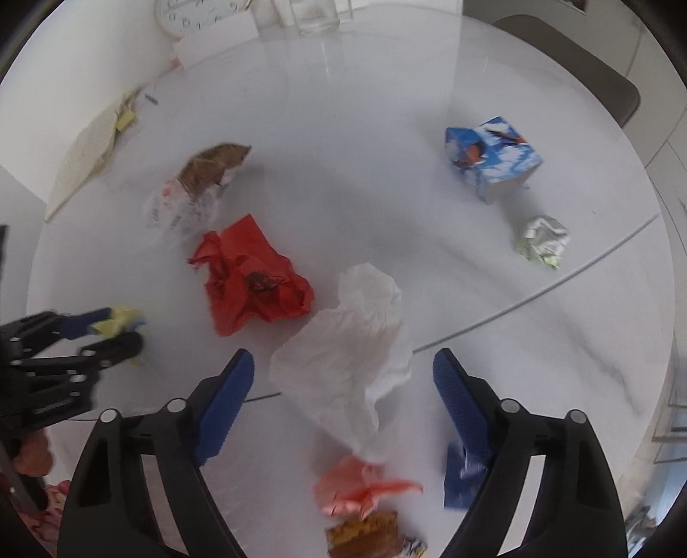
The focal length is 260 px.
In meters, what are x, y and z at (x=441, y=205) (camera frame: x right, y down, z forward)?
(0.071, -0.056, 0.176)

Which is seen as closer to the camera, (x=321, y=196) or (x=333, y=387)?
(x=333, y=387)

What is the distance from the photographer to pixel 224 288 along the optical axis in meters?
0.13

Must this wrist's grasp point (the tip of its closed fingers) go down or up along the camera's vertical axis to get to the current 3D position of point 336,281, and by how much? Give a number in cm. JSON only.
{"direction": "up", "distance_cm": 3.7}

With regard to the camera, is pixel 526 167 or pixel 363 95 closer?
pixel 526 167

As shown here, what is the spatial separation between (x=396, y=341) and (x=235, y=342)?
0.10 metres

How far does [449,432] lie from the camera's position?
12.9 centimetres

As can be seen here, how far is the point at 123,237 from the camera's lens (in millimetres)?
214

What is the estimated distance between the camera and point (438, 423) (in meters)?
0.13

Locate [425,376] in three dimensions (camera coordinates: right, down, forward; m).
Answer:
(0.048, 0.054, 0.142)

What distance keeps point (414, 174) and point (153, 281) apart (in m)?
0.24

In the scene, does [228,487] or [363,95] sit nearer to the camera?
[228,487]

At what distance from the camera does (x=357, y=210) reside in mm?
182

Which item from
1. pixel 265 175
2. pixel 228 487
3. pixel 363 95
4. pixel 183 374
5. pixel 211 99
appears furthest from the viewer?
pixel 211 99

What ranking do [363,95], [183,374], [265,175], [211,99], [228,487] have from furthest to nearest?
1. [211,99]
2. [363,95]
3. [265,175]
4. [183,374]
5. [228,487]

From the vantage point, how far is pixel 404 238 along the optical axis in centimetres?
17.1

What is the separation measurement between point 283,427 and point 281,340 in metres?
0.06

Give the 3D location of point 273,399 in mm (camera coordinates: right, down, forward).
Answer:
(-43, 72, 148)

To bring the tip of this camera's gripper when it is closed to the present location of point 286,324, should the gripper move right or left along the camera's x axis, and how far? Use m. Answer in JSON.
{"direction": "left", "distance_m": 0.037}

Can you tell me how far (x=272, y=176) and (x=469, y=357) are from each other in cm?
19.9

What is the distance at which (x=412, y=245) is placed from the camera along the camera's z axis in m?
0.17

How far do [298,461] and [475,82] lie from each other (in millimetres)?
417

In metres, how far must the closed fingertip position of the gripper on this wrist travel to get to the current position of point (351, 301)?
0.03

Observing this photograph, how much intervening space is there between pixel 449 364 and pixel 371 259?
9.1 cm

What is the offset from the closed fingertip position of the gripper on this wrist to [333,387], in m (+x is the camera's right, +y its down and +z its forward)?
(-0.006, 0.024, 0.016)

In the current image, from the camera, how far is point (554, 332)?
0.14 meters

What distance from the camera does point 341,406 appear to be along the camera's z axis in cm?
13.9
